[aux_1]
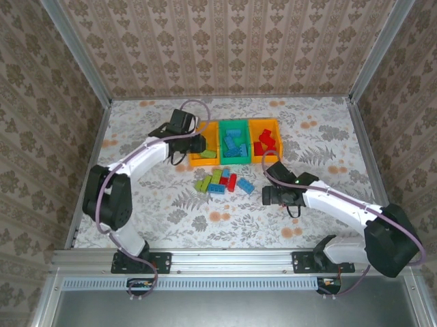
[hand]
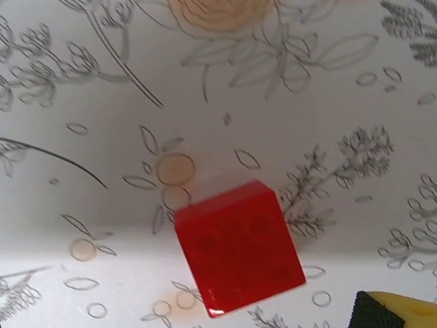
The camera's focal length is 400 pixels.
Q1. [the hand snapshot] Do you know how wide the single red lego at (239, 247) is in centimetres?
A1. 3.1 cm

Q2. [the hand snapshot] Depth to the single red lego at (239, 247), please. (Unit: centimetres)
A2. 11.6 cm

